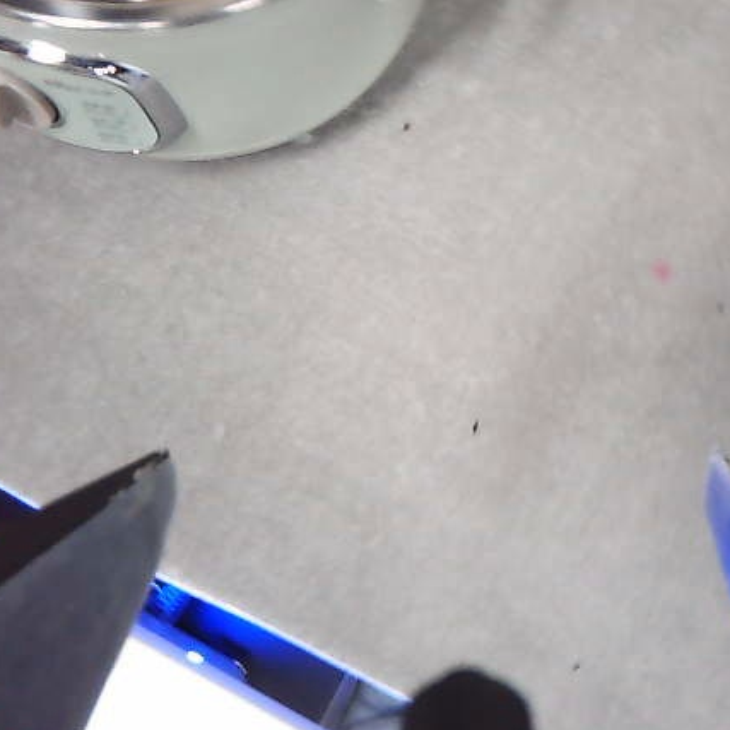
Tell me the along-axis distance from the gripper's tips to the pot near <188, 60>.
7.7 inches
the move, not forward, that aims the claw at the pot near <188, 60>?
left by 4.0 inches / up by 2.3 inches
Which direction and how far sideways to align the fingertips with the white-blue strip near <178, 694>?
left by 0.7 inches
